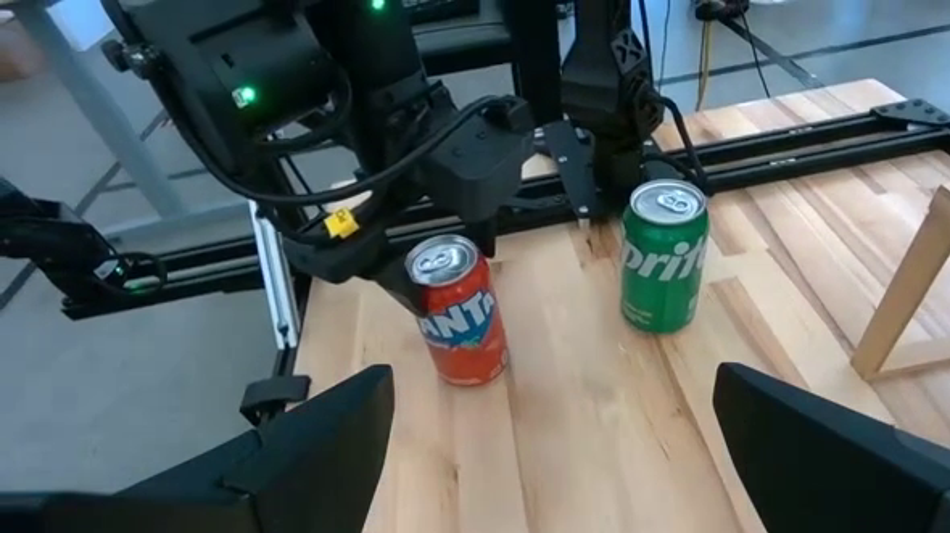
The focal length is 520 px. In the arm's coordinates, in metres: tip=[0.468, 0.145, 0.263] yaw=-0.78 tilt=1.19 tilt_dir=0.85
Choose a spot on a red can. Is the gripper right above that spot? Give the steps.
Red can: pixel (462, 329)
Spot straight below the gripper: below the image
Offset right in the image: about -0.076 m
Offset up in the image: about 0.199 m
Image right, in the arm's axes = (cos(yaw), sin(yaw)) = (cos(-0.78), sin(-0.78)) = (0.711, -0.703)
Image up, in the arm's axes = (-sin(yaw), cos(yaw)) = (0.703, 0.711)
Move = offset right * image right + offset up * image up = -0.076 * (0.711, -0.703) + 0.199 * (0.703, 0.711) = (0.086, 0.195) m
Target = tip + move = (0.468, 0.145) + (0.086, 0.195) = (0.554, 0.340) m
Distance to move = sqrt(0.086^2 + 0.195^2) = 0.213 m
Lined up (within 0.02 m)? 0.213 >= 0.02, so no
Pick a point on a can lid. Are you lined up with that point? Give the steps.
Can lid: pixel (667, 200)
Spot straight below the gripper: below the image
Offset right in the image: about 0.087 m
Offset up in the image: about 0.268 m
Image right, in the arm's axes = (cos(yaw), sin(yaw)) = (cos(-0.78), sin(-0.78)) = (0.711, -0.703)
Image up, in the arm's axes = (-sin(yaw), cos(yaw)) = (0.703, 0.711)
Move = offset right * image right + offset up * image up = 0.087 * (0.711, -0.703) + 0.268 * (0.703, 0.711) = (0.250, 0.129) m
Target = tip + move = (0.468, 0.145) + (0.250, 0.129) = (0.718, 0.274) m
Distance to move = sqrt(0.250^2 + 0.129^2) = 0.281 m
Lined up (within 0.02 m)? 0.281 >= 0.02, so no
